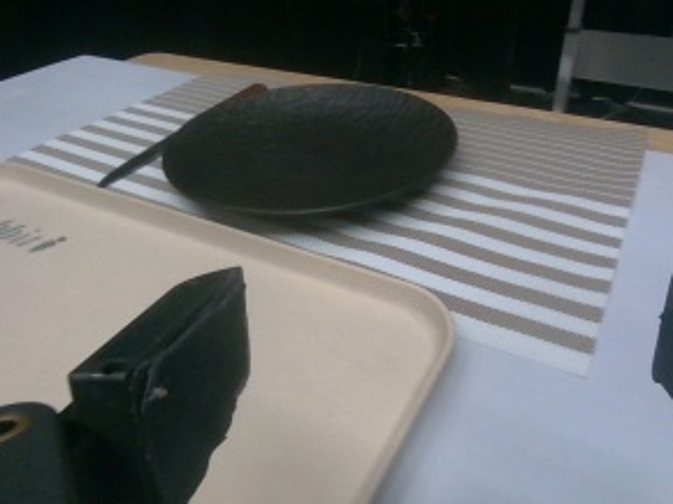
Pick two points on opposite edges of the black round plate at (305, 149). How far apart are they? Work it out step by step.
True size ≈ 20.3 cm
Edges: (163, 163), (456, 136)
Size in pixels = √((456 − 163)² + (163 − 136)²) = 294 px
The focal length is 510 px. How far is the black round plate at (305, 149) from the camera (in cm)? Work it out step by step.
Distance from the camera = focal length × true size ÷ size in pixels = 510 × 20.3 ÷ 294 = 35.2 cm
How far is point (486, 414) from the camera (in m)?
0.21
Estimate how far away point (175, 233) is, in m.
0.30
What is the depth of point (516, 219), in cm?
31.7
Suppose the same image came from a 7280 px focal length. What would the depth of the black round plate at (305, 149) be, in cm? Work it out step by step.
Distance from the camera = focal length × true size ÷ size in pixels = 7280 × 20.3 ÷ 294 = 502.7 cm
